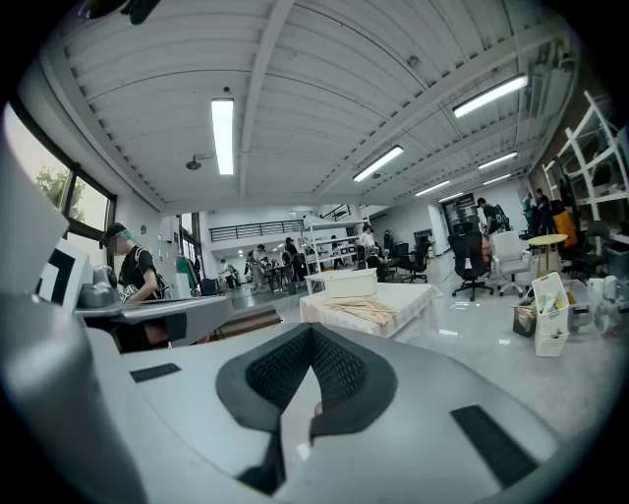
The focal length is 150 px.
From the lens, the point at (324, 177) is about 3.35 m away.
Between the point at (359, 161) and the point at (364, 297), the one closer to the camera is the point at (364, 297).
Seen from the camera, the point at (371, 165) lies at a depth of 2.42 m.
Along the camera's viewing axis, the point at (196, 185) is 2.34 m out.
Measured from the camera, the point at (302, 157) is 2.45 m away.
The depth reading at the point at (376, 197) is 5.07 m.
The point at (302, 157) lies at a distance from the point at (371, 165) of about 1.27 m.
